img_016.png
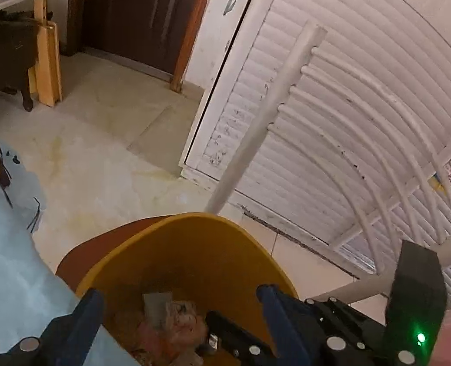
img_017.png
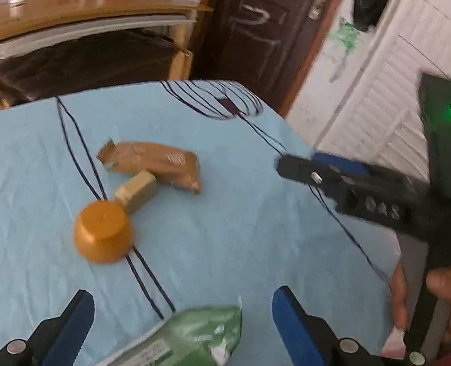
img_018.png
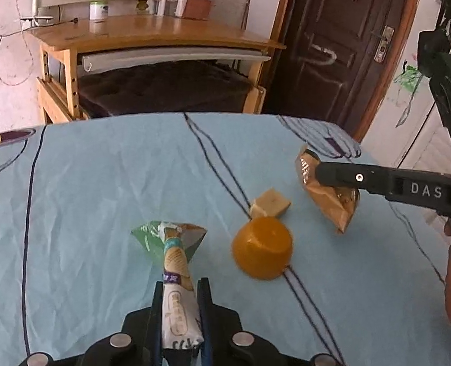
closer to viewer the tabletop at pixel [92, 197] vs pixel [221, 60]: the tabletop at pixel [92, 197]
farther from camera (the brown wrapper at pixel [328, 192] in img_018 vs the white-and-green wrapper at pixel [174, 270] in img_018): the brown wrapper
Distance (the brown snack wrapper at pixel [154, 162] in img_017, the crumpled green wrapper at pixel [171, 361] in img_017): 0.14m
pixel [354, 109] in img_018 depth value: 1.63m
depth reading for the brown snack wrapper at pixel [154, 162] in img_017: 0.20m
